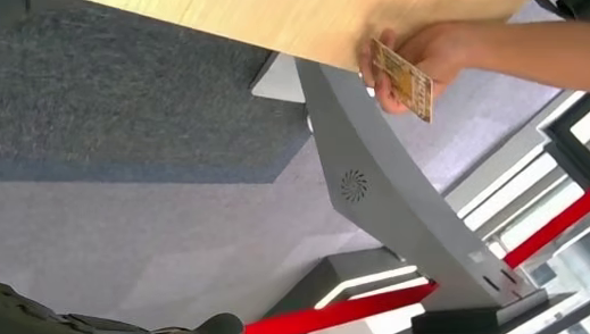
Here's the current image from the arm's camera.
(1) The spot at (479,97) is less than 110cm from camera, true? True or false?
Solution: false
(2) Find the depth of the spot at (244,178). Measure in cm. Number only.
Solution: 215.8
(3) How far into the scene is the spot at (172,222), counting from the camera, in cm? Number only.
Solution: 222.5
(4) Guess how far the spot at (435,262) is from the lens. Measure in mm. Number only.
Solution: 1110
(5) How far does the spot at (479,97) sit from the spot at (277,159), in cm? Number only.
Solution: 113.7
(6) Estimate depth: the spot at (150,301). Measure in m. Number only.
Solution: 2.846
